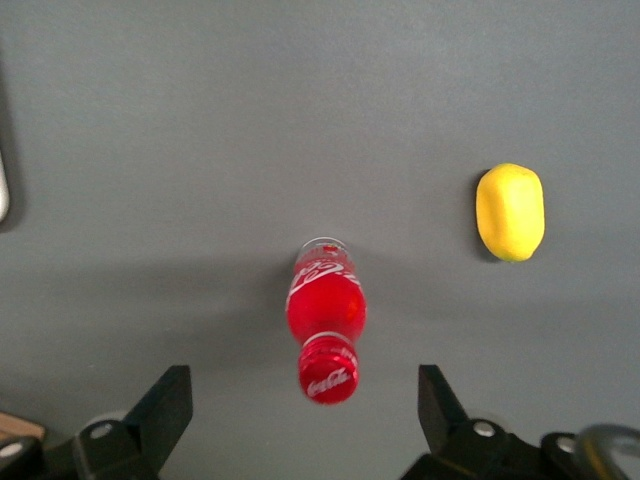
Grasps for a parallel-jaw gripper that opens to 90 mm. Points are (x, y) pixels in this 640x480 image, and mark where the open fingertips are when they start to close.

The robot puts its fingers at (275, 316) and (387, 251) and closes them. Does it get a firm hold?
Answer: No

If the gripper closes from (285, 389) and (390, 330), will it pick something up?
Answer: Yes

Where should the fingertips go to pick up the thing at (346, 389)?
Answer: [[272, 373], [377, 308]]

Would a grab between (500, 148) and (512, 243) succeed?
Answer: No

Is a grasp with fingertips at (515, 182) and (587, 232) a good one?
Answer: No

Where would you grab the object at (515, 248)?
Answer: [[454, 224], [549, 198]]

